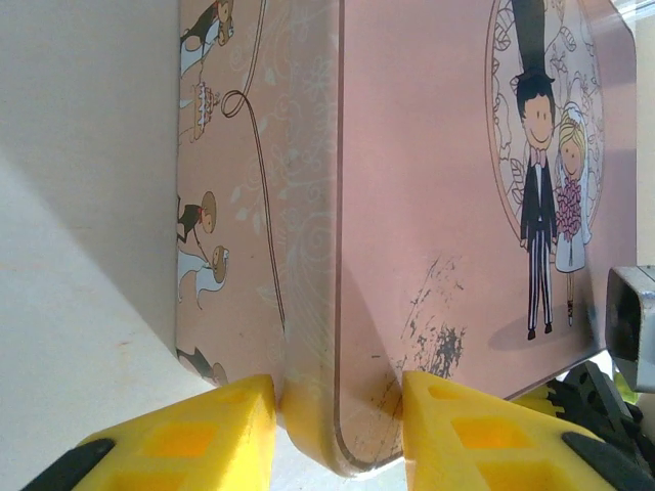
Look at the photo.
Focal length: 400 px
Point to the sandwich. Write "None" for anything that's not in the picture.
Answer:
None
The closed pink tin at (430, 184) — depth? I need it in centimetres. Round it. Tell me briefly. Write "None" for anything that's not in the picture.
Answer:
Maybe 10 cm.
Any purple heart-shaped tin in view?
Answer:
No
